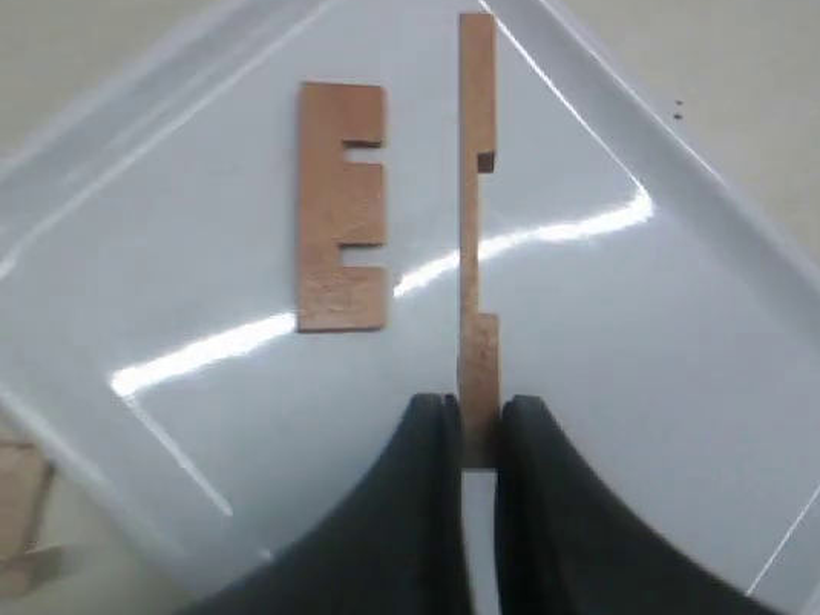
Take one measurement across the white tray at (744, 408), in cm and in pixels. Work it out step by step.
Actual size ≈ 19.7 cm
Opposite edges: (207, 589), (673, 136)
Size in the image = √((673 - 207)² + (589 - 136)²) = 650 px
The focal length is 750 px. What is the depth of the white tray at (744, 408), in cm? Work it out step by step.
Distance = focal length × actual size / size in the image = 750 × 19.7 / 650 = 22.7 cm
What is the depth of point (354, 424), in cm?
21.4
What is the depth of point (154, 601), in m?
0.19
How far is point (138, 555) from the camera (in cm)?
19.5
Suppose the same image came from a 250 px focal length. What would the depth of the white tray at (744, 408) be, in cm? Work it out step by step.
Distance = focal length × actual size / size in the image = 250 × 19.7 / 650 = 7.6 cm
